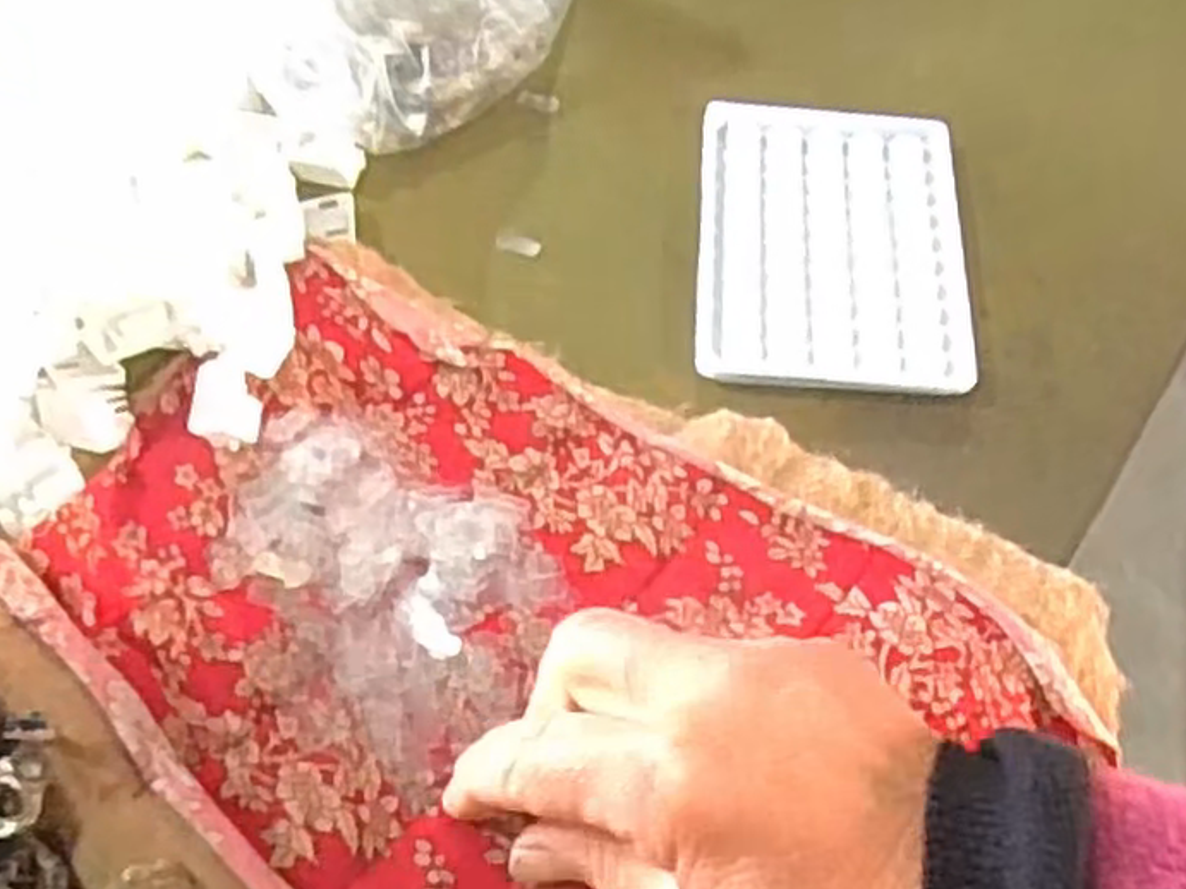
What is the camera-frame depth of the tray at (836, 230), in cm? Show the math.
Edges: (840, 110), (840, 390)
True size across the view ≈ 10.1 cm
Apparent size = 390 - 110 = 280 px
Focal length ≈ 1160 px
Distance from the camera = focal length × true size / apparent size = 1160 × 10.1 / 280 = 41.8 cm
